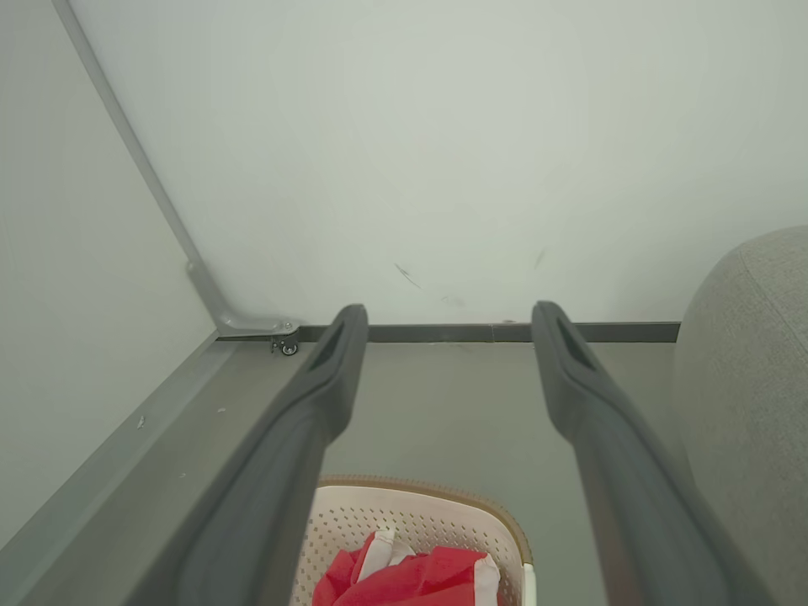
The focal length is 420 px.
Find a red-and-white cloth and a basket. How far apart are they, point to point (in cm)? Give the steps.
Red-and-white cloth: at (380, 575), depth ≈ 44.4 cm
Basket: at (436, 516), depth ≈ 48.7 cm
Difference in the image plane ≈ 7.4 cm
Depth difference = 48.7 - 44.4 = 4.3 cm
Distance = √(difference in the image plane² + depth difference²) = √(7.4² + 4.3²) = 8.6 cm
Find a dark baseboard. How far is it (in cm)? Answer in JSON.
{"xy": [600, 331], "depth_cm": 80.3}
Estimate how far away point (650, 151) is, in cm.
60.8
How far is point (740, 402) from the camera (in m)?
0.345
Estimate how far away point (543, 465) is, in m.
0.631
